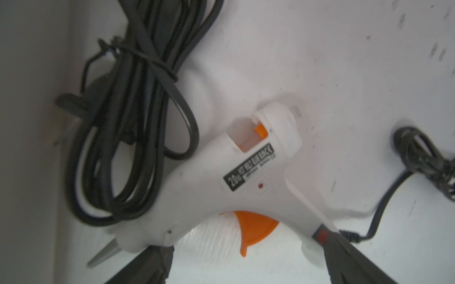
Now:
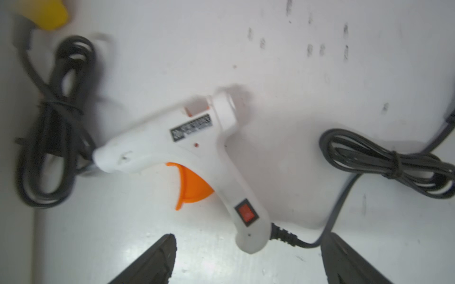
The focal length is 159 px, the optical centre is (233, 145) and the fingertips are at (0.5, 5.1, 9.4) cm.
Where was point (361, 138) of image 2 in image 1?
[429, 142]
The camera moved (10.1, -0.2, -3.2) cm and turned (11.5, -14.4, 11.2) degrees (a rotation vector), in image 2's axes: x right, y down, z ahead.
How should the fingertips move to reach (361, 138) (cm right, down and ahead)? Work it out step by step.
Match in image 1: (429, 142)
Lens distortion: small
Corrected for the turn = (429, 142) rotated by (-11.5, 14.4, -11.2) degrees = (571, 118)
Parallax in x = 571 - 361 = 210 px
Pixels from centre = 571 - 233 = 338 px
Depth = (focal length · move right - pixels from centre · move ahead) / parallax = (159 · 10.1 - 338 · (-3.2)) / 210 = (1605.9 - (-1081.6)) / 210 = 2687.5 / 210 = 12.8 cm
Right of the camera = (x - centre x) · depth / focal length = (361 - 233) · 12.8 / 159 = 10.3 cm
Down from the camera = (y - centre y) · depth / focal length = (138 - 145) · 12.8 / 159 = -0.6 cm
Offset = (right, down, depth) - fingertips = (10.3, -0.6, 12.8) - (0.5, 5.1, 9.4) = (9.8, -5.7, 3.4) cm
Would closing now pinch that exact spot? no
